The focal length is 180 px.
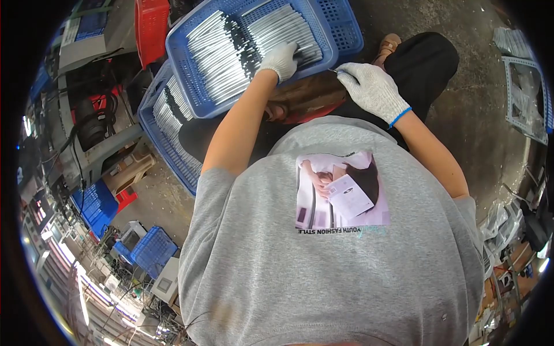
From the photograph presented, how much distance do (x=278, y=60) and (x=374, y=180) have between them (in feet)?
0.972

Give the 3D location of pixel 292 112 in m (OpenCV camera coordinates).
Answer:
(0.014, -0.263, 0.735)

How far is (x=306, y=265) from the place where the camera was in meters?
0.140

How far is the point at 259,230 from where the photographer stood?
17.0 cm

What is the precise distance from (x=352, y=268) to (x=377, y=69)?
0.268m

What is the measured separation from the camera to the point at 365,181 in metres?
0.162

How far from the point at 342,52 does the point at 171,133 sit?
885mm

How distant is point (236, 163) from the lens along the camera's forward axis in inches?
11.82

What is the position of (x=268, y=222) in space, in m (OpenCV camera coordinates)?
(-0.021, 0.049, 0.170)

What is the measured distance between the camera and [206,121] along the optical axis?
1.510ft

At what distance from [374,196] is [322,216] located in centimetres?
5.5

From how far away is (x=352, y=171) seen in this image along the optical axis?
0.574 feet

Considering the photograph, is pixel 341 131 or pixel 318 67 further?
pixel 318 67

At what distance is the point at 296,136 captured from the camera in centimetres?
30.8

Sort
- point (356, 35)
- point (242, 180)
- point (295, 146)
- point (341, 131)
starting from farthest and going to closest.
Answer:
point (356, 35) → point (295, 146) → point (341, 131) → point (242, 180)

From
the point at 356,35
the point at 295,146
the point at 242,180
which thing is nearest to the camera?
the point at 242,180

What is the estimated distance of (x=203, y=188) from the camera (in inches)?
9.44

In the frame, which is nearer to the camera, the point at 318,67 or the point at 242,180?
the point at 242,180

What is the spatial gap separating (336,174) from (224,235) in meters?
0.129

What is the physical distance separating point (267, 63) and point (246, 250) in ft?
1.115

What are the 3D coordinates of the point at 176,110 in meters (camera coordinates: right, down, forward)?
(-0.549, -0.307, 0.698)

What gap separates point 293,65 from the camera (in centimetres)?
33.6
